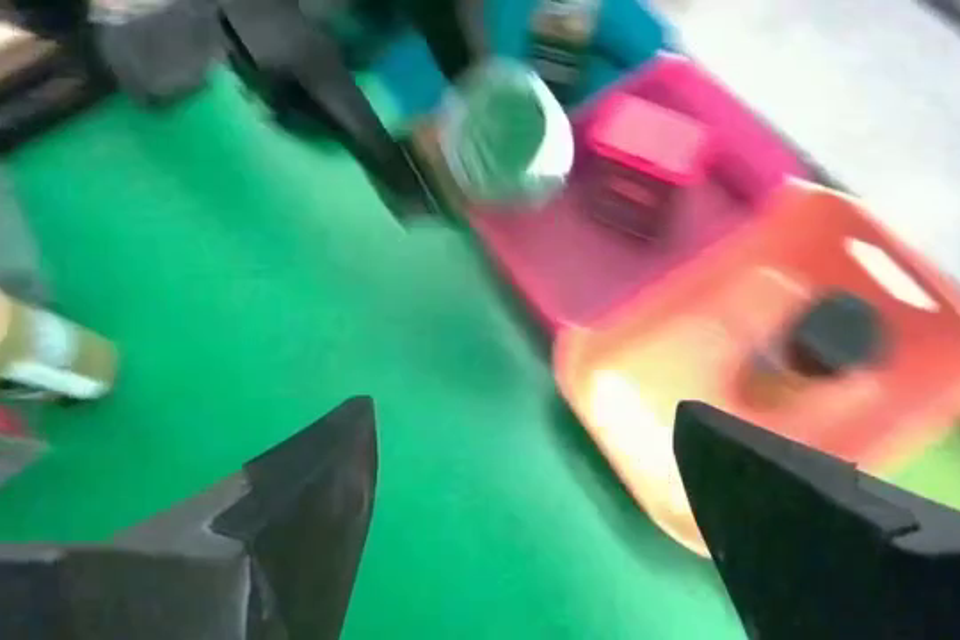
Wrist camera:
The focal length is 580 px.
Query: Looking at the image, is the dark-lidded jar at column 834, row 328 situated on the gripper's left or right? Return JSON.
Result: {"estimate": "right"}
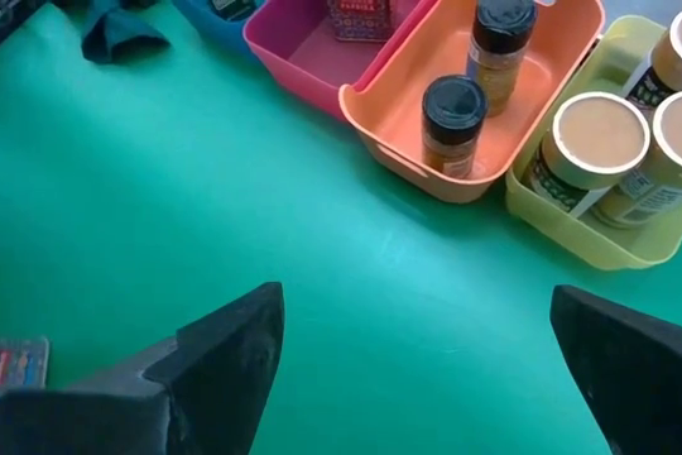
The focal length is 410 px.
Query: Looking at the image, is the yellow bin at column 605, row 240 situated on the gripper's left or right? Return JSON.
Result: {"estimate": "right"}
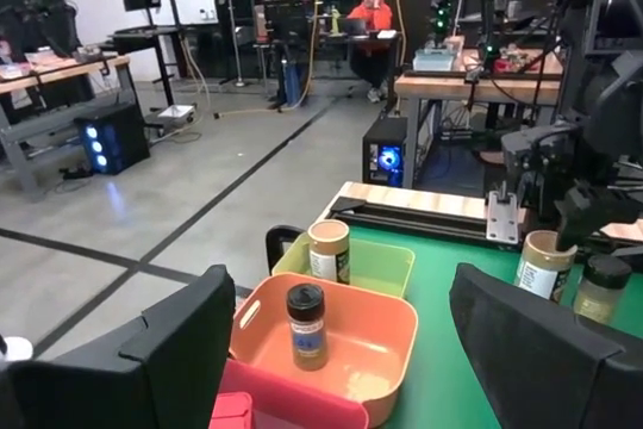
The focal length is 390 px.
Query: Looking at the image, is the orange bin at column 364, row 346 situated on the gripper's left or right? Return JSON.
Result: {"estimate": "right"}
